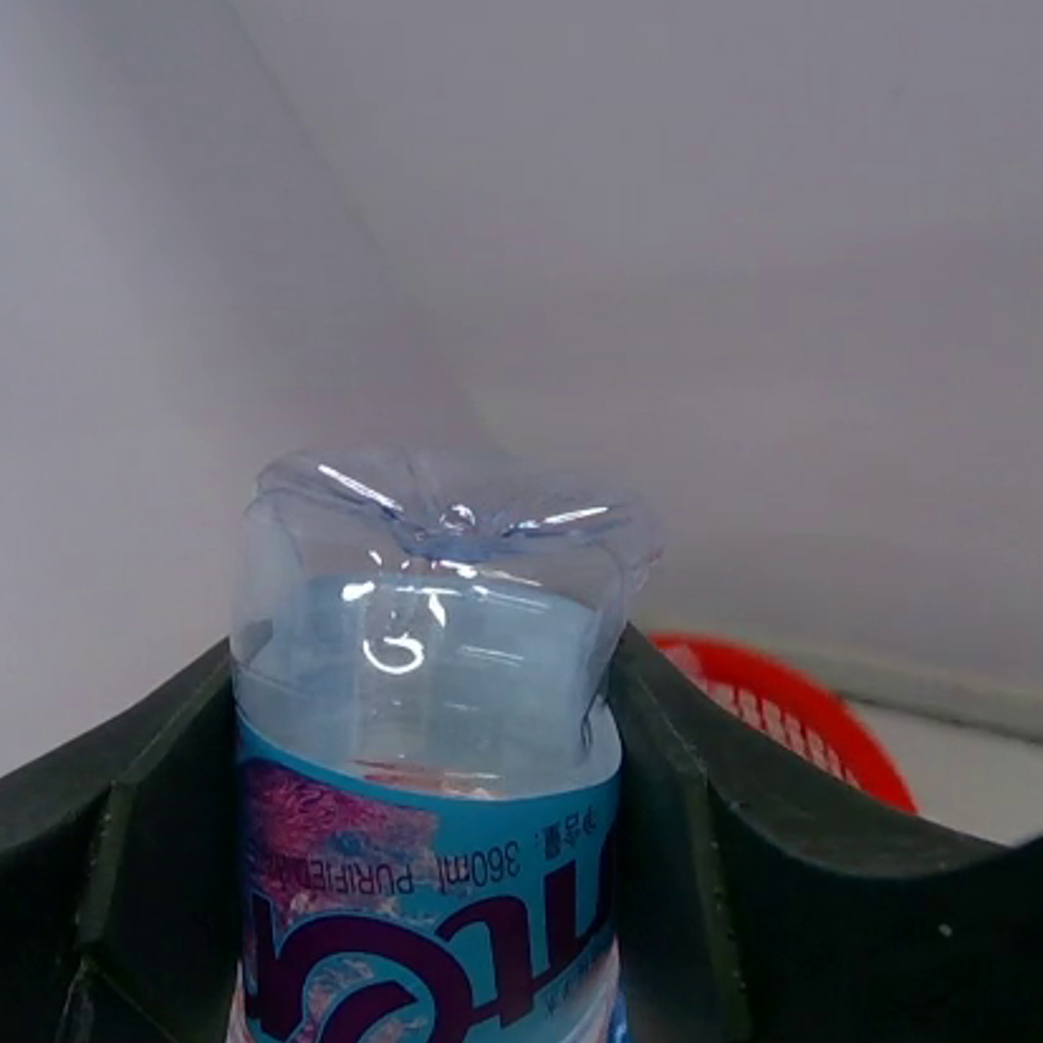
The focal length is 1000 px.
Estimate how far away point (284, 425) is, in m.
0.600
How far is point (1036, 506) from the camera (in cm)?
48.6
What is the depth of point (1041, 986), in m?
0.038
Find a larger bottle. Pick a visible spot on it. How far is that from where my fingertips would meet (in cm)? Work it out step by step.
Where the fingertips would meet: at (434, 644), depth ≈ 14.9 cm
Larger bottle: at (433, 602), depth ≈ 11.6 cm
Ahead = object depth − fingertip depth = 11.6 − 14.9 = -3.3 cm
Right of the fingertips ≈ 0.1 cm
Down from the fingertips ≈ -0.9 cm
Distance = √(ahead² + right² + down²) = √((-3.3)² + 0.1² + (-0.9)²) = 3.4 cm
